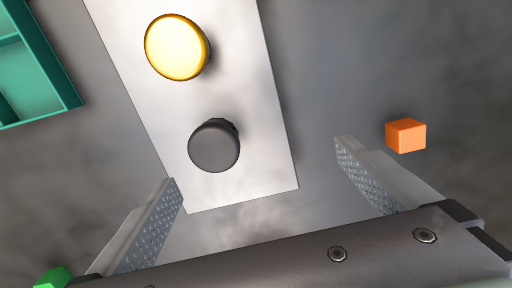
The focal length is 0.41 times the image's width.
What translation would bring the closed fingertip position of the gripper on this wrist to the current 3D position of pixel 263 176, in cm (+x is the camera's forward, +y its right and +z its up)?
(7.7, 0.9, -1.6)

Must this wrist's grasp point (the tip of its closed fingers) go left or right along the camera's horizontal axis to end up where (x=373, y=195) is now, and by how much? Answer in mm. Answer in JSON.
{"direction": "right", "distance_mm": 54}

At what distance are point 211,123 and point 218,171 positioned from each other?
0.041 meters

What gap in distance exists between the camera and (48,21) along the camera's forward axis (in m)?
0.207

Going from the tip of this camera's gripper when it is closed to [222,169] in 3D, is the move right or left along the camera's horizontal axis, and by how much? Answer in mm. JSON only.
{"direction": "left", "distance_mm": 28}

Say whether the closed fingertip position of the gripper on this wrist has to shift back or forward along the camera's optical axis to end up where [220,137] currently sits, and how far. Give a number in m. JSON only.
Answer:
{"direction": "forward", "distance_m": 0.025}

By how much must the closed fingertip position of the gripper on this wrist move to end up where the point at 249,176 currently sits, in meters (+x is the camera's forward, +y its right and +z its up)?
(0.077, -0.006, -0.016)

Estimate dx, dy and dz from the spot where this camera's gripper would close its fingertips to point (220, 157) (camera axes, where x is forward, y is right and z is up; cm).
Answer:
(3.1, -2.9, 0.6)

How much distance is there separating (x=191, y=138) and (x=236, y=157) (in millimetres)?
39

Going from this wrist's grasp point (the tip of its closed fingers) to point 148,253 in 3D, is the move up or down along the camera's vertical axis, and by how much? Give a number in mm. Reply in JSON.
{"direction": "down", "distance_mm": 36}

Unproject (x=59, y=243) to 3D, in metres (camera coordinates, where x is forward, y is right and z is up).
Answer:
(0.312, -0.278, -0.141)

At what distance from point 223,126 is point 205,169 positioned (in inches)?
1.60

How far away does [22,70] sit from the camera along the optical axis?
0.720 ft

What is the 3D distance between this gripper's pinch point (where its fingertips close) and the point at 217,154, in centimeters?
4.4

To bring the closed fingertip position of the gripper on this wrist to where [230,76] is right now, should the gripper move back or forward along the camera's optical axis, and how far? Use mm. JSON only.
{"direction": "forward", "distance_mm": 38}

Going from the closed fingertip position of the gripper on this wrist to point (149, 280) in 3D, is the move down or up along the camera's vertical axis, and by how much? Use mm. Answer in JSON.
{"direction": "down", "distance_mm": 21}

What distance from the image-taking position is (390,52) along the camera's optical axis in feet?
0.728

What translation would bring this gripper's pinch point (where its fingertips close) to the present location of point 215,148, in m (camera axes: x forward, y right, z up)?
(0.028, -0.032, 0.014)

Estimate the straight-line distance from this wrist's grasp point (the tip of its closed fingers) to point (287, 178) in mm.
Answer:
88

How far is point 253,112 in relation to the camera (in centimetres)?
20.3
